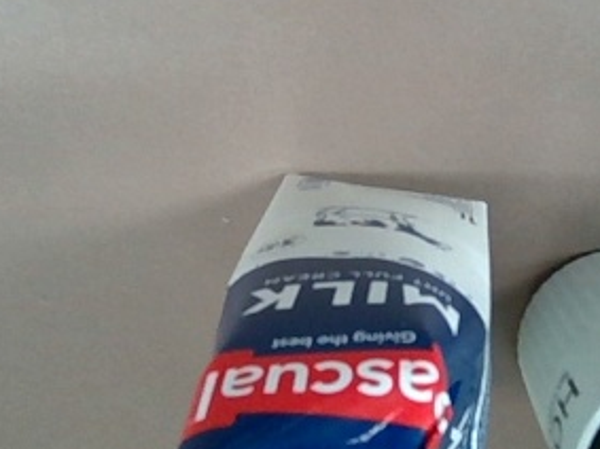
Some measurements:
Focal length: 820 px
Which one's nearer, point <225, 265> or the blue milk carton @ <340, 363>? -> The blue milk carton @ <340, 363> is in front.
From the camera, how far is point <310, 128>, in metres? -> 0.301 metres from the camera.
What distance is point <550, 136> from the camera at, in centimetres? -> Depth: 29.4 centimetres.
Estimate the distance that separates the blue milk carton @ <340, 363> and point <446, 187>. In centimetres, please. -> Approximately 16.9 centimetres.
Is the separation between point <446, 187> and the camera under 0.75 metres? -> Yes
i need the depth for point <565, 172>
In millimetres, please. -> I'd estimate 298 millimetres.
